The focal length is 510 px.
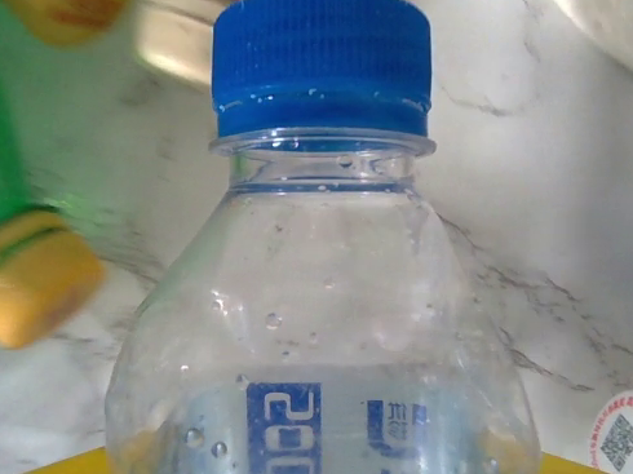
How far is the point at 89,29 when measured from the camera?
13.2 cm

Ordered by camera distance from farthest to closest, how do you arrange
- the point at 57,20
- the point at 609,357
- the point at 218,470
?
the point at 609,357
the point at 57,20
the point at 218,470

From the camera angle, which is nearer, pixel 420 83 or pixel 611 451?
pixel 420 83

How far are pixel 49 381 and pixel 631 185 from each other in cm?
18.7

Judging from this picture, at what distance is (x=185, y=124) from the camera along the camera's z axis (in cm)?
15.6

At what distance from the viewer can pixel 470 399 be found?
6.7 cm

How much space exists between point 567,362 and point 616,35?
97 mm

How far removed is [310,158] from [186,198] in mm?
89

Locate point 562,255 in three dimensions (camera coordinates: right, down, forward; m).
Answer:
(0.075, 0.006, 0.153)

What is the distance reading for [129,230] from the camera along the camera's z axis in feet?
0.51

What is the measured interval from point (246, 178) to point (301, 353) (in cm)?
3.0

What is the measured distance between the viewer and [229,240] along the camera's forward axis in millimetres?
75

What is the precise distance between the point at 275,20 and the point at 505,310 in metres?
0.12

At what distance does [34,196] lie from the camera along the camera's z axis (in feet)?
0.51

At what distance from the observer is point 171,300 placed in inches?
2.93

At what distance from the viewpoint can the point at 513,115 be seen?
0.512ft

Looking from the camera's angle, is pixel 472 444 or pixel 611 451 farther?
pixel 611 451

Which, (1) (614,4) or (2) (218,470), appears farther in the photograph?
(1) (614,4)

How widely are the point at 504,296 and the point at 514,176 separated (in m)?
0.04

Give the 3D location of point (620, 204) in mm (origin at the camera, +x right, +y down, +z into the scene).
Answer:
(93, -10, 154)

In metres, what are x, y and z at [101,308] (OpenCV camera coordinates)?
(-0.065, 0.022, 0.153)

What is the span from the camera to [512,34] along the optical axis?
15.8 cm

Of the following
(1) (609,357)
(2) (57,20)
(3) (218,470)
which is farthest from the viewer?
(1) (609,357)
